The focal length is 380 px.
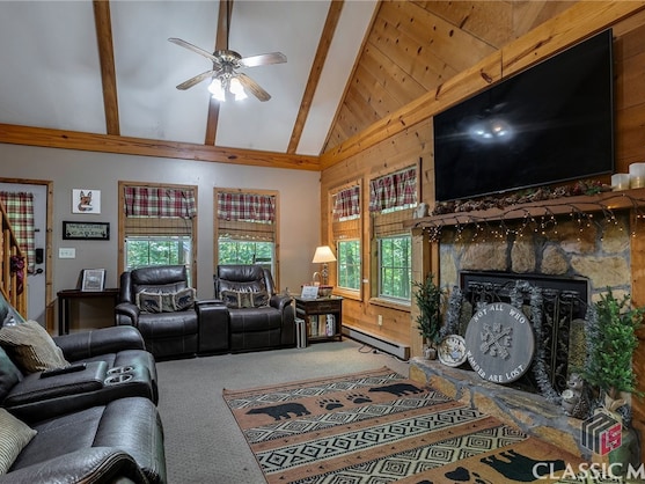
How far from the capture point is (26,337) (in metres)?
2.13

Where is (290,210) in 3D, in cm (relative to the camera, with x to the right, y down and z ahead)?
(-53, -52, 618)

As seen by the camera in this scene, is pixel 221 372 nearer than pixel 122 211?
Yes

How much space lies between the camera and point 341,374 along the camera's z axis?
3.75 m

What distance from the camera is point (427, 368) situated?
341 centimetres

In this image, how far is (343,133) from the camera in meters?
5.85

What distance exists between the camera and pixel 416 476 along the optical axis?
6.84ft

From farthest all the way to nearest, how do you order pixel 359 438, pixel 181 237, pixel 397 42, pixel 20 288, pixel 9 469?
pixel 181 237
pixel 397 42
pixel 20 288
pixel 359 438
pixel 9 469

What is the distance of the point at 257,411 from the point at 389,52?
4.17 m

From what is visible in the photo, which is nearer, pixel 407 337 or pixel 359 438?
pixel 359 438

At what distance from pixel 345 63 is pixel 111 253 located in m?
4.14

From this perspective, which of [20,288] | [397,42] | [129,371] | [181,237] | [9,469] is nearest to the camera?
[9,469]

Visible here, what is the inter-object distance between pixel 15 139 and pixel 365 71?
4.61m

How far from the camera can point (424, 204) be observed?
3803 millimetres

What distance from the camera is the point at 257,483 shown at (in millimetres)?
1998

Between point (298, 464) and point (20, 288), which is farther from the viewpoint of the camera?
point (20, 288)

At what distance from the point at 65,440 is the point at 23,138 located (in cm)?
482

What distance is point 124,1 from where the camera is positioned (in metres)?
4.00

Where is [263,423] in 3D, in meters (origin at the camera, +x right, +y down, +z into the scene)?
(-0.42, 1.28, 2.68)

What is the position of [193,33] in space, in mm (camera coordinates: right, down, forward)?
(-1524, -2473, 4444)

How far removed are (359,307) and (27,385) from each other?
4041 mm

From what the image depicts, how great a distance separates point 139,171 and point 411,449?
192 inches

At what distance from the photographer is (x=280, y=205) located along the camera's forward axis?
6112 mm
